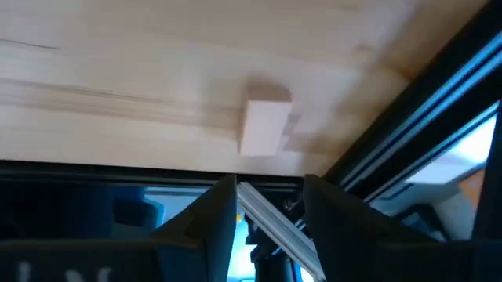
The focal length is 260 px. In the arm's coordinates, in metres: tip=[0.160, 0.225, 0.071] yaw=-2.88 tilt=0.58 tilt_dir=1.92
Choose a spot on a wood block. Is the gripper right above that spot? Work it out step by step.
Wood block: at (264, 125)
Spot straight below the gripper: (259, 57)
Offset right in the picture: about 0.005 m
Offset up in the picture: about -0.055 m
Picture right, in the arm's axes = (cos(yaw), sin(yaw)) = (cos(-2.88), sin(-2.88)) = (-0.966, -0.259)
Picture up, in the arm's axes = (-sin(yaw), cos(yaw)) = (0.259, -0.966)
Move = offset right * picture right + offset up * picture up = 0.005 * (-0.966, -0.259) + (-0.055) * (0.259, -0.966) = (-0.019, 0.052) m
New position = tip + move = (0.160, 0.225) + (-0.019, 0.052) = (0.141, 0.277) m
Distance to move = sqrt((-0.019)^2 + 0.052^2) = 0.055 m
Lined up (within 0.02 m)? 0.055 >= 0.02, so no
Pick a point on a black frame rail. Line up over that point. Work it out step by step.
Black frame rail: at (408, 117)
Spot straight below the gripper: (259, 57)
Offset right in the picture: about 0.115 m
Offset up in the picture: about -0.047 m
Picture right, in the arm's axes = (cos(yaw), sin(yaw)) = (cos(-2.88), sin(-2.88)) = (-0.966, -0.259)
Picture up, in the arm's axes = (-sin(yaw), cos(yaw)) = (0.259, -0.966)
Move = offset right * picture right + offset up * picture up = 0.115 * (-0.966, -0.259) + (-0.047) * (0.259, -0.966) = (-0.123, 0.016) m
New position = tip + move = (0.160, 0.225) + (-0.123, 0.016) = (0.037, 0.241) m
Distance to move = sqrt((-0.123)^2 + 0.016^2) = 0.124 m
Lined up before moving (within 0.02 m)? 0.124 >= 0.02, so no
